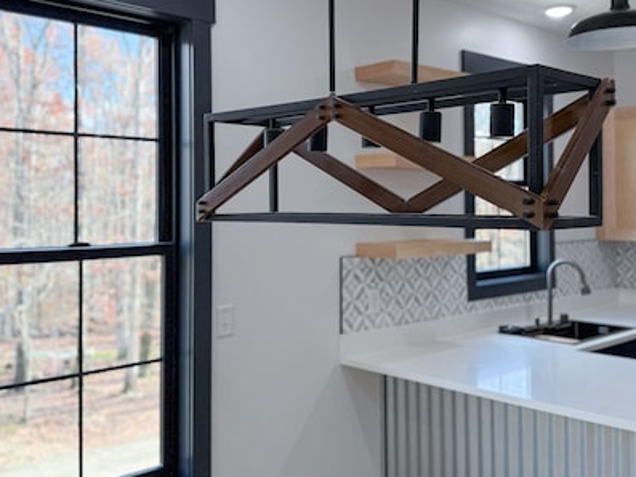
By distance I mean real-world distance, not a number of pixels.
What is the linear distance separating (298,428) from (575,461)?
3.43 ft

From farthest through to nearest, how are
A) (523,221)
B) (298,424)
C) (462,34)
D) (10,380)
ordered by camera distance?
(462,34), (298,424), (10,380), (523,221)

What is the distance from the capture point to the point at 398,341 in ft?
11.0

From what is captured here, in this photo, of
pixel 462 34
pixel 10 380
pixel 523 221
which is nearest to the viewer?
pixel 523 221

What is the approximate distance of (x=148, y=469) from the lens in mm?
2646

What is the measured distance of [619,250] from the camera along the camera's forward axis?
4733 millimetres

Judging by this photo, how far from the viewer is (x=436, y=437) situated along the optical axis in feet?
10.3

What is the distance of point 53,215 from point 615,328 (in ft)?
9.17

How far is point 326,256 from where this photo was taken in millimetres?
3077

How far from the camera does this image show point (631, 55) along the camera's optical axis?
4.62m

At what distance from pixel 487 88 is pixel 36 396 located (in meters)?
1.87

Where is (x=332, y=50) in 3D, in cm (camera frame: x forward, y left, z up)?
(137, -3, 35)

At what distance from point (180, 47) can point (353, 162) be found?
926mm

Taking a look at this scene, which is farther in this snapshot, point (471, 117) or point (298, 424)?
point (471, 117)

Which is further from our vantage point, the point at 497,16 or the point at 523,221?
the point at 497,16

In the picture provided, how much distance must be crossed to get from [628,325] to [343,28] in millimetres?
2127

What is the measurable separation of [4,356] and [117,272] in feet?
1.43

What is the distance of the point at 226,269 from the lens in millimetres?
2737

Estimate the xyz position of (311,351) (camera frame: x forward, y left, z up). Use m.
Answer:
(3.03, 0.02, -0.45)

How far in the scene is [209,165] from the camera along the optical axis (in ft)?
5.20

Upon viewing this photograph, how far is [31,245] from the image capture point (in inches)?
92.5

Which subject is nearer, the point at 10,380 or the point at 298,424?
the point at 10,380

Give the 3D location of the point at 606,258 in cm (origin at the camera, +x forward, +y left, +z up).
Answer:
(466, -181, -12)
